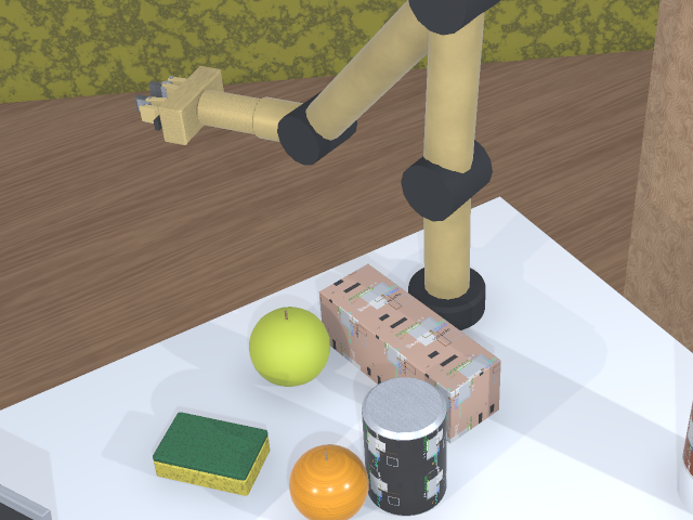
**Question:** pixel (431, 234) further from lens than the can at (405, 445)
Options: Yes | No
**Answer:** Yes

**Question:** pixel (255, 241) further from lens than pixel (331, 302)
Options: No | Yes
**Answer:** Yes

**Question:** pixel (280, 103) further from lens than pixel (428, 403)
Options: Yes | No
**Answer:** Yes

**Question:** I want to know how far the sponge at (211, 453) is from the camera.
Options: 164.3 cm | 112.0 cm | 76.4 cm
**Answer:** 112.0 cm

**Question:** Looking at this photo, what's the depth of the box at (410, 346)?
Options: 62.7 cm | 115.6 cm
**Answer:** 115.6 cm

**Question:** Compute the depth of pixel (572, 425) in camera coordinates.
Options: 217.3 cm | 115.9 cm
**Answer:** 115.9 cm

